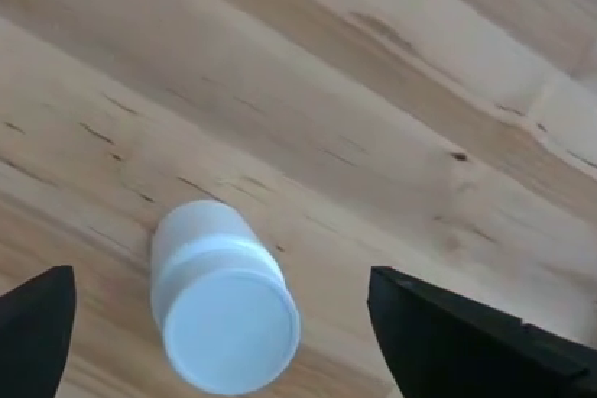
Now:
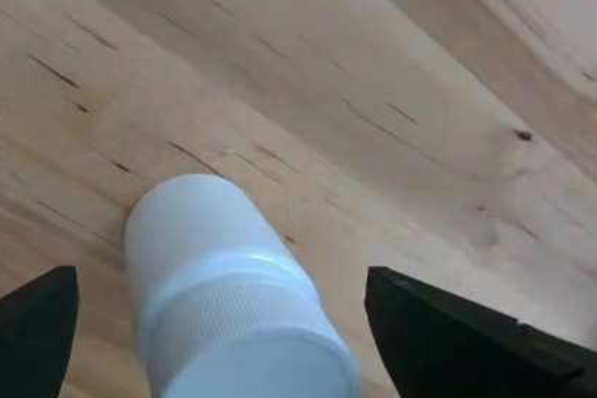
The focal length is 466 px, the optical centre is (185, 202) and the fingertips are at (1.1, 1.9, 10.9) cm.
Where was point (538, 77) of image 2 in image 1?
[461, 111]
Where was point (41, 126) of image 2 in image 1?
[88, 172]
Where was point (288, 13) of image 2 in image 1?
[258, 81]
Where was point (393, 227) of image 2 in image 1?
[366, 236]
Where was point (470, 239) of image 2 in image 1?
[434, 244]
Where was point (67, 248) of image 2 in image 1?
[109, 261]
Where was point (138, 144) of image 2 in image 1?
[157, 180]
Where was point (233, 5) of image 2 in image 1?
[218, 78]
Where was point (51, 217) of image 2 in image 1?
[96, 238]
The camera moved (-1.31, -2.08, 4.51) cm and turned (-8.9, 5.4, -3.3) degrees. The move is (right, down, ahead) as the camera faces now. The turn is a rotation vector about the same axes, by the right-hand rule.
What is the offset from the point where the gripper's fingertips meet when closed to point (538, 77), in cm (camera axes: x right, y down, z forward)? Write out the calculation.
Same point in image 1: (461, 111)
Lens distortion: small
Without the rotation = (461, 111) rotated by (8.9, -5.4, 3.3) degrees = (421, 55)
Disparity in x = 421 - 538 = -117 px
Pixels from centre = 421 - 185 = 236 px
Depth = (focal length * move right - pixels from centre * move ahead) / disparity = (466 * (-1.31) - 236 * 4.51) / (-117) = (-610.46 - 1064.36) / (-117) = -1674.82 / (-117) = 14.3 cm
Right of the camera ~ 11.0 cm
Down from the camera ~ -3.9 cm
Offset = (right, down, depth) - fingertips = (11.0, -3.9, 14.3) - (1.1, 1.9, 10.9) = (9.9, -5.8, 3.4) cm
Between the fingers? no
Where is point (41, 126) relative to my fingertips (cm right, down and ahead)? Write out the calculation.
Same point in image 1: (88, 172)
Lens distortion: small
Without the rotation = (88, 172) rotated by (8.9, -5.4, 3.3) degrees = (42, 89)
Disparity in y = 89 - 126 = -37 px
Pixels from centre = 89 - 202 = -113 px
Depth = (focal length * move down - pixels from centre * move ahead) / disparity = (466 * (-2.08) - (-113) * 4.51) / (-37) = (-969.28 - (-509.63)) / (-37) = -459.65 / (-37) = 12.4 cm
Right of the camera = (x - centre x) * depth / focal length = (41 - 185) * 12.4 / 466 = -3.8 cm
Down from the camera = (y - centre y) * depth / focal length = (126 - 202) * 12.4 / 466 = -2.0 cm
Offset = (right, down, depth) - fingertips = (-3.8, -2.0, 12.4) - (1.1, 1.9, 10.9) = (-4.9, -3.9, 1.5) cm
Between the fingers? no
